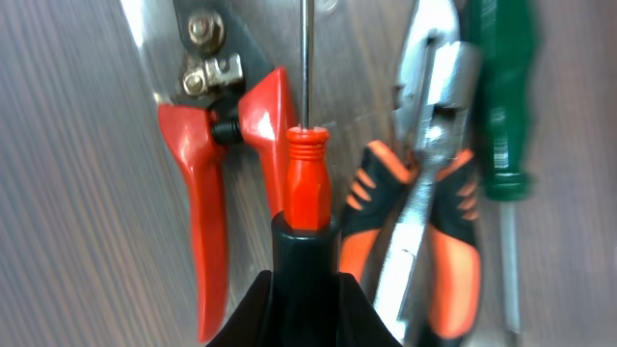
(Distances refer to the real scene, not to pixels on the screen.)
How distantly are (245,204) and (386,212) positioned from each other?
0.194 feet

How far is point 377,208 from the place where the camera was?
102 mm

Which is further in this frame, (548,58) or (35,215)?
(35,215)

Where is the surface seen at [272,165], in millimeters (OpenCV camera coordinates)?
(-11, -2, 100)

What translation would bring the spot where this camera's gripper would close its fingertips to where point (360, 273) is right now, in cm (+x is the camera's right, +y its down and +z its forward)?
(1.9, 0.0, 1.2)

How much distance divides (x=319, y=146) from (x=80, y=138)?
123 mm

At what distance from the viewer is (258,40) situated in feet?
0.388

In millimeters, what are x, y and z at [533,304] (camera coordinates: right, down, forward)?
(88, 51, 119)

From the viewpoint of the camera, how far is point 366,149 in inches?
4.07

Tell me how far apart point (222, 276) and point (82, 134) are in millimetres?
89

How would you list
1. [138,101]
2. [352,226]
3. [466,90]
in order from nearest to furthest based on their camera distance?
[466,90]
[352,226]
[138,101]

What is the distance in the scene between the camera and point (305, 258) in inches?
2.93

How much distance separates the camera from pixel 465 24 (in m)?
0.096

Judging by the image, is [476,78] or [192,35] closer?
[476,78]

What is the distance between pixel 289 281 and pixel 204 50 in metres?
0.084

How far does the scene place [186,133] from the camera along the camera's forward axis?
111 millimetres

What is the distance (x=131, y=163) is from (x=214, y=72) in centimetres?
6.1

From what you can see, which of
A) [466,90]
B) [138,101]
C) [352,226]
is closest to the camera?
[466,90]

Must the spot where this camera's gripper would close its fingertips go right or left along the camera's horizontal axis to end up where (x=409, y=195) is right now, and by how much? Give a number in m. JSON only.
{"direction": "right", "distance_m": 0.034}

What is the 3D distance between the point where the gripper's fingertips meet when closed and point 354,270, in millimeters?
21

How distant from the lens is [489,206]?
0.379 feet

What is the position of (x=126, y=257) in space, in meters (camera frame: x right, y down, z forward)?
(-0.084, 0.040, 0.147)

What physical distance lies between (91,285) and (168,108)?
105 mm

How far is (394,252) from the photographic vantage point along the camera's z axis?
0.104 metres

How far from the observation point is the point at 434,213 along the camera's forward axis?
0.100 metres

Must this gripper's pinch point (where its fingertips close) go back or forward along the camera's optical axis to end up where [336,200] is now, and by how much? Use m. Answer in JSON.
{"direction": "forward", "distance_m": 0.029}
